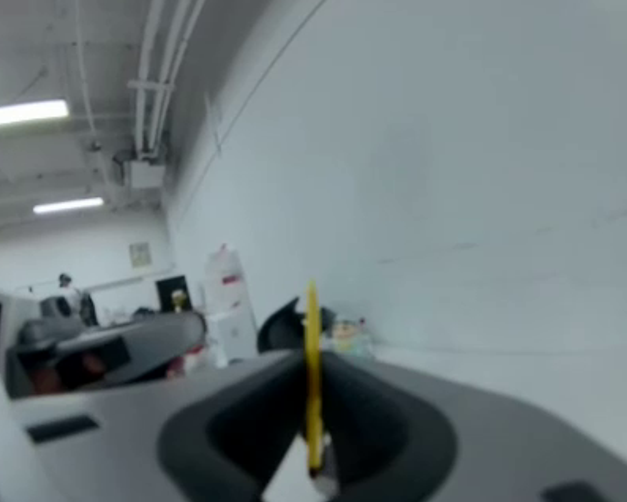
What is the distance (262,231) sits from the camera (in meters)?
1.426

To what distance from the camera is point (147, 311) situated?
8.640 ft

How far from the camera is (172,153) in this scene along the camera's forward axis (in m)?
3.521

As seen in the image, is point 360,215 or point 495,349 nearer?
point 495,349

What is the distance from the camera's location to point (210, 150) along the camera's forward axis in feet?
6.501

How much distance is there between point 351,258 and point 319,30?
98.4 centimetres

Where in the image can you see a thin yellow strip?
[311,335]

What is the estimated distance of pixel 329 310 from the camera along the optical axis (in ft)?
3.514

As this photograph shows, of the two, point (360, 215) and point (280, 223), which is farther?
point (280, 223)

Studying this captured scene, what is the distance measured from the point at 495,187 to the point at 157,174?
415.4cm

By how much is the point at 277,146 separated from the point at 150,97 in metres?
2.408

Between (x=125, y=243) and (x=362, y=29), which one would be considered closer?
(x=362, y=29)

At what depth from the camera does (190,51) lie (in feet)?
6.314

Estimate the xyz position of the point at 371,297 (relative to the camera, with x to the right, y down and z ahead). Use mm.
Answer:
(217, 175, 864)

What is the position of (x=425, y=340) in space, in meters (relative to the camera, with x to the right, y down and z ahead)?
(0.365, 0.296, 0.715)

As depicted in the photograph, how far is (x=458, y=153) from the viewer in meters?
0.539

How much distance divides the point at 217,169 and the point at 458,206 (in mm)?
1917

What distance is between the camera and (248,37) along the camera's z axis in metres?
1.197
